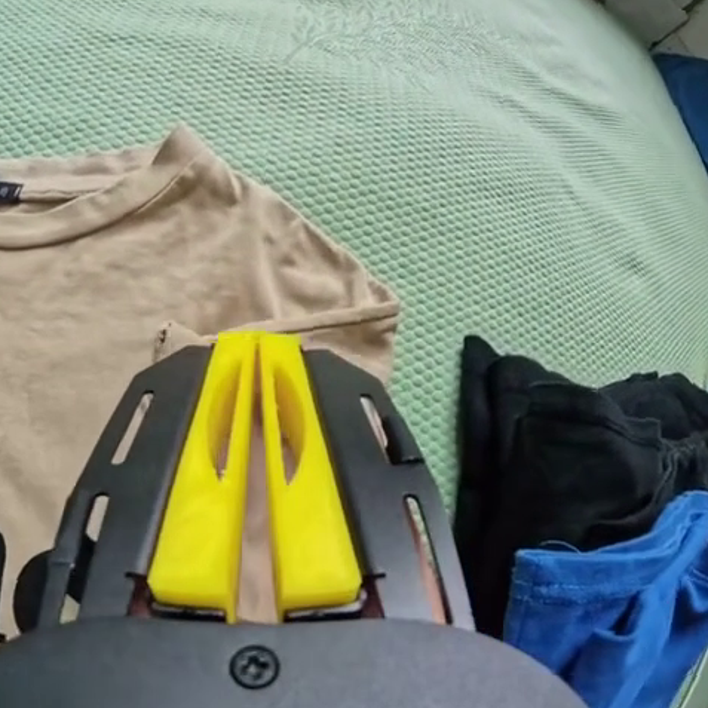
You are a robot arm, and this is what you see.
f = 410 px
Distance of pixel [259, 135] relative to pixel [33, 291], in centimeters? They're about 17.9 cm apart.
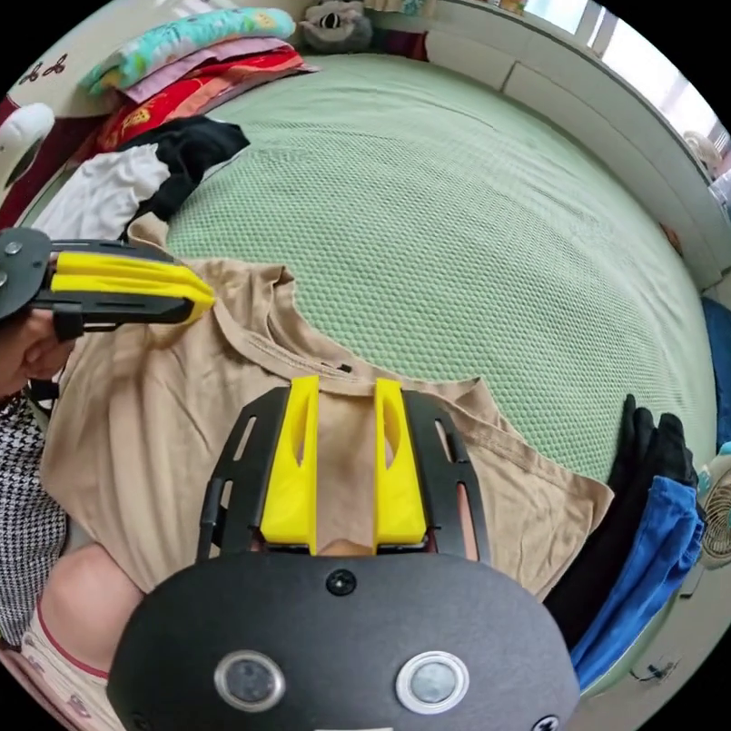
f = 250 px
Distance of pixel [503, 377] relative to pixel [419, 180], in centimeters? They're about 28.4 cm apart.
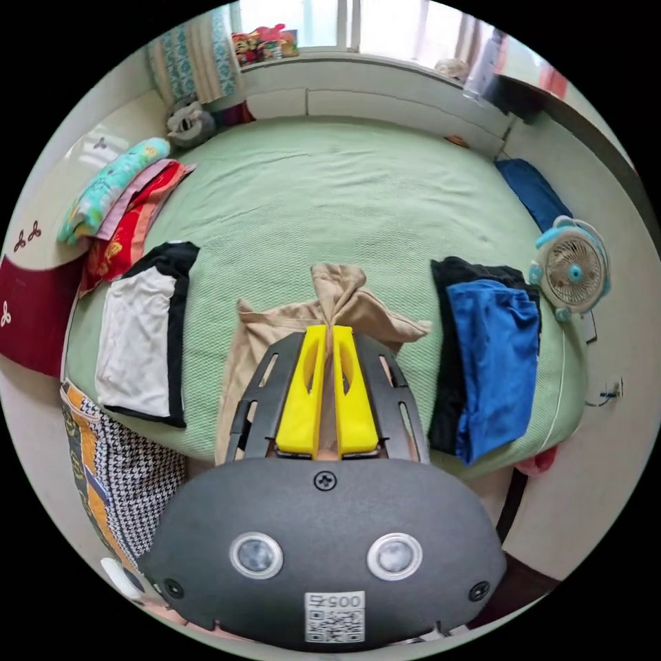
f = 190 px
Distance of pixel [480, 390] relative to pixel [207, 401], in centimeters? They're about 55.9 cm apart.
